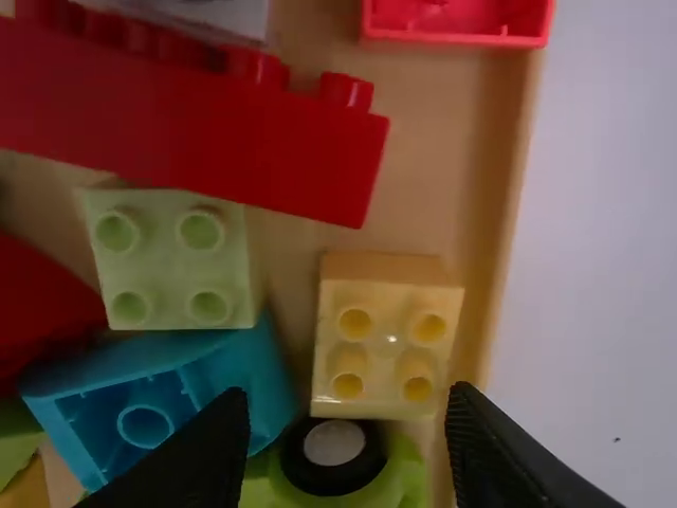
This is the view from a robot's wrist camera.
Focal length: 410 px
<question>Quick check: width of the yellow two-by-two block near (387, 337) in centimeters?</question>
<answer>approximately 3.2 cm</answer>
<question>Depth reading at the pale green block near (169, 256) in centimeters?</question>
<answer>approximately 8.5 cm</answer>
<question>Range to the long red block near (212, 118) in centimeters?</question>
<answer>approximately 6.5 cm</answer>
